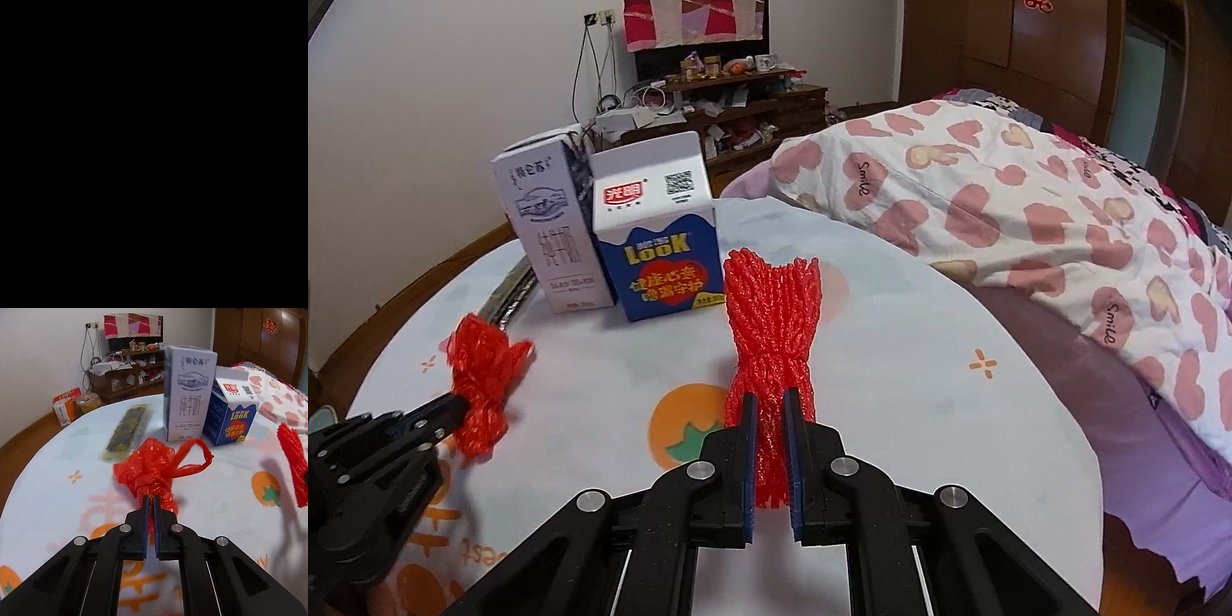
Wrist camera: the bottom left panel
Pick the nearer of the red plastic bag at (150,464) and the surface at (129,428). the red plastic bag at (150,464)
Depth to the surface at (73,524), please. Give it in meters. 0.125 meters
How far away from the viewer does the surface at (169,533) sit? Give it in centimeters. 7.5 centimeters
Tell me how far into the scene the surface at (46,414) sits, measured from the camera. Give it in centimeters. 140.8 centimeters
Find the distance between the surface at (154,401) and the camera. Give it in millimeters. 259 millimeters
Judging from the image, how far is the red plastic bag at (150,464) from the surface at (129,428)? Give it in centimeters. 9.9 centimeters
